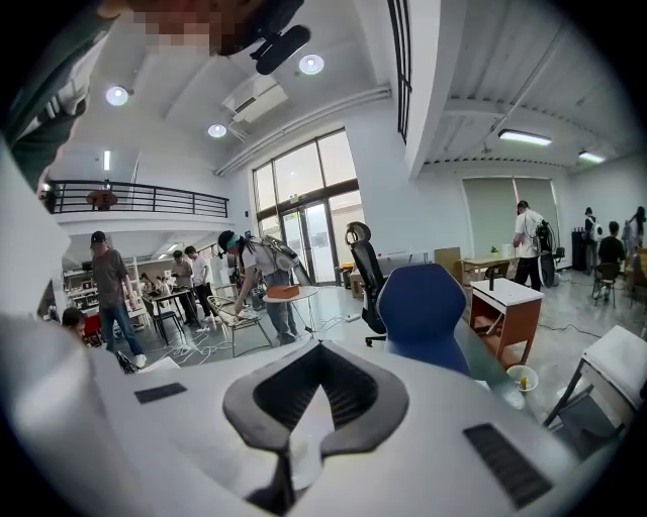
For pixel column 254, row 135 and pixel column 321, row 403, how much farther from the camera is the first? Use metres. A rough figure will do. 2.9 meters
Is pixel column 201, row 300 nearer to the point the photo was taken from than pixel column 284, row 205? Reply YES or NO. YES
How much distance separates the camera from pixel column 453, row 264? Use metres. A rough figure will do. 2.5 meters
How much more depth does pixel column 187, row 277 have than pixel column 403, row 353? Use metres. A rough figure will do. 1.7 meters
